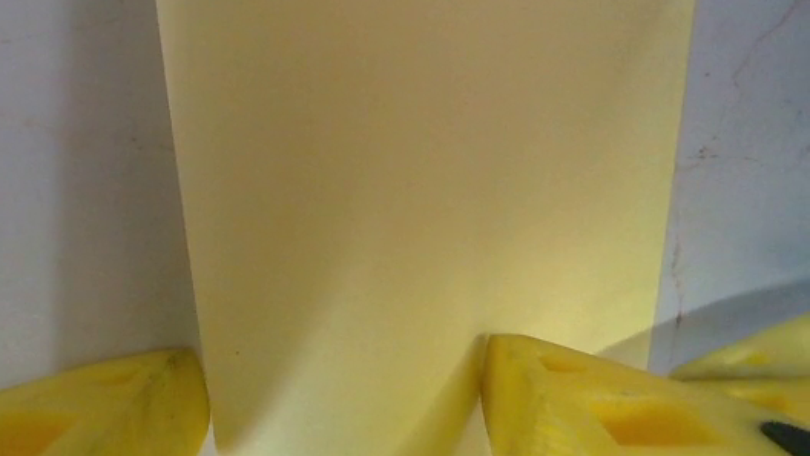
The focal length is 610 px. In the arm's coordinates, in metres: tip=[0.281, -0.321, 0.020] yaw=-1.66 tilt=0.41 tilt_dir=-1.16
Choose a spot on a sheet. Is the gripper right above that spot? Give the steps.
Sheet: pixel (427, 82)
Going straight down, the gripper lands at: (322, 354)
Gap right in the image ~ 0.017 m
Gap up in the image ~ 0.043 m
Image right, in the arm's axes = (cos(yaw), sin(yaw)) = (cos(-1.66), sin(-1.66)) = (-0.089, -0.996)
Image up, in the arm's axes = (-sin(yaw), cos(yaw)) = (0.996, -0.089)
Move = gap right * image right + gap up * image up = 0.017 * (-0.089, -0.996) + 0.043 * (0.996, -0.089) = (0.041, -0.021) m
New position = tip + move = (0.281, -0.321) + (0.041, -0.021) = (0.322, -0.342) m
Length of the move = sqrt(0.041**2 + (-0.021)**2) = 0.046 m
Lined up (within 0.02 m)? 0.046 >= 0.02, so no
